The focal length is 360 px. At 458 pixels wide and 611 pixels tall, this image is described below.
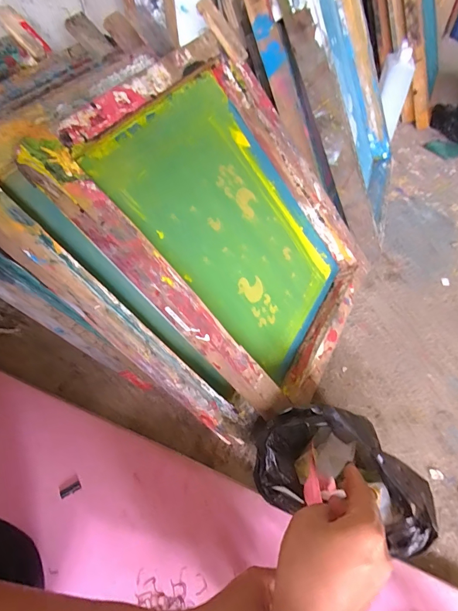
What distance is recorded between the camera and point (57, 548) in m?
0.432

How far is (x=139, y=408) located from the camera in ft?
1.869

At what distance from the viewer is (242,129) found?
0.560 metres

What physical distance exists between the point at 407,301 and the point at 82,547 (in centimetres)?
62.7

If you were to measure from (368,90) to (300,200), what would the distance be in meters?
0.370

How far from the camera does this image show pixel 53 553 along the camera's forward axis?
0.427 metres

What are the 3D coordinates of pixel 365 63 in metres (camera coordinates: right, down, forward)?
(0.272, -0.482, 0.723)

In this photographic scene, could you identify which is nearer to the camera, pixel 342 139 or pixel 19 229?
pixel 19 229

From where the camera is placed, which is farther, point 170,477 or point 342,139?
point 342,139

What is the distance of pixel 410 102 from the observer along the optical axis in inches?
37.86

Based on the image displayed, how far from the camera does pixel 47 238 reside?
37.4cm

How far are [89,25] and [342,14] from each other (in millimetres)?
469

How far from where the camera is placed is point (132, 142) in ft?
1.441

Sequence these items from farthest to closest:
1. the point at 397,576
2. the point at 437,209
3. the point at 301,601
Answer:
the point at 437,209, the point at 397,576, the point at 301,601

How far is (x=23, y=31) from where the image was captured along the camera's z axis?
1.733 ft

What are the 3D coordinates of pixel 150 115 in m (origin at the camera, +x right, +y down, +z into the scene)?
(-0.100, -0.241, 0.459)

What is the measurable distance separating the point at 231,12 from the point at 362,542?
0.686m

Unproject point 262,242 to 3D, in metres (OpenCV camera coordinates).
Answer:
(0.052, -0.098, 0.563)

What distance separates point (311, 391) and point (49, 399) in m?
0.390

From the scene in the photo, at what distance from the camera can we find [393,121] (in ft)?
2.981

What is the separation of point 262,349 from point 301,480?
187 millimetres

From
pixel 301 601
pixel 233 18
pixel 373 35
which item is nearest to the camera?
pixel 301 601

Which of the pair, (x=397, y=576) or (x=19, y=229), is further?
(x=397, y=576)
